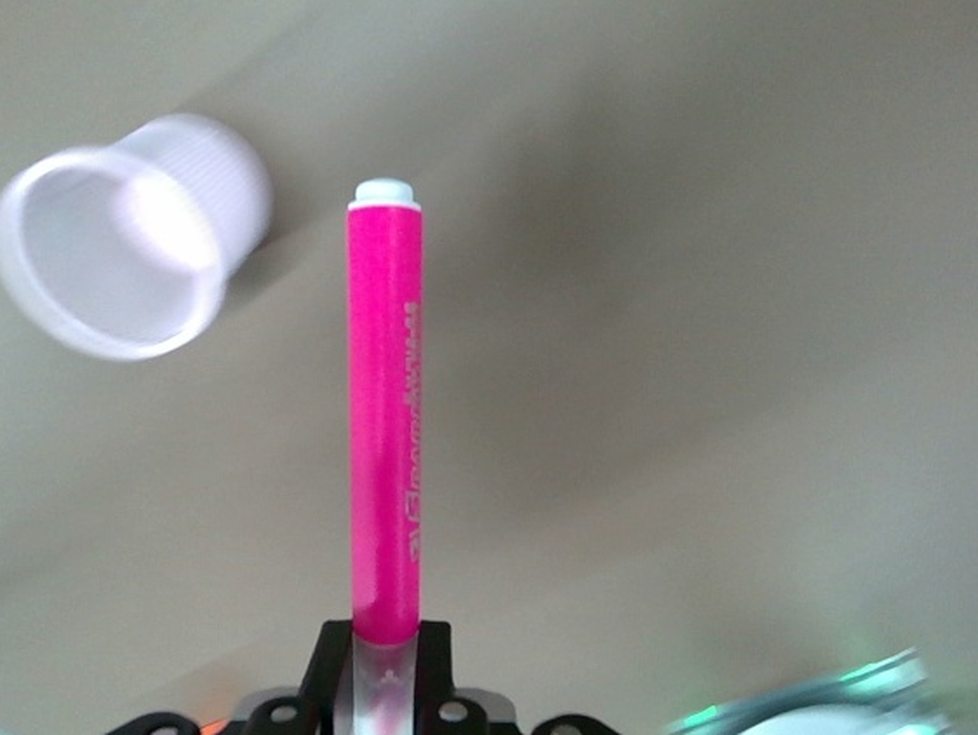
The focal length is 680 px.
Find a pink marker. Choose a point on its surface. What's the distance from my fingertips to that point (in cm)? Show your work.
Where the fingertips would meet: at (384, 661), depth ≈ 16.4 cm
Pink marker: at (383, 215), depth ≈ 12.8 cm
Forward = object depth - fingertip depth = 12.8 - 16.4 = -3.6 cm
Right of the fingertips ≈ 0.2 cm
Down from the fingertips ≈ -9.9 cm
Distance = √(forward² + right² + down²) = √((-3.6)² + 0.2² + (-9.9)²) = 10.5 cm
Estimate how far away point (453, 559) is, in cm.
49.8
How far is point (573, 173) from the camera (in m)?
0.34
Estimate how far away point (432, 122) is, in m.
0.33
